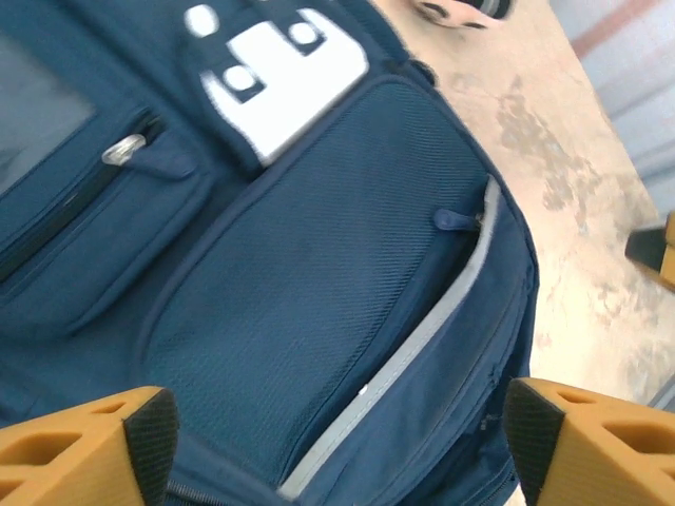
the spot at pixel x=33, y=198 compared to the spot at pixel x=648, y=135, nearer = The spot at pixel x=33, y=198
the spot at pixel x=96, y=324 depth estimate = 0.178m
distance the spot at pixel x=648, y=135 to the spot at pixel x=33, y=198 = 0.735m
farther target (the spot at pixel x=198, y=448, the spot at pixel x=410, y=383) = The spot at pixel x=410, y=383
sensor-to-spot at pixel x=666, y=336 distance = 0.492m
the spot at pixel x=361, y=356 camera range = 0.218m
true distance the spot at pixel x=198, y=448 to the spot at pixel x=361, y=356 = 0.089m
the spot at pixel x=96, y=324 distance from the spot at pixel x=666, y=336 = 0.596m
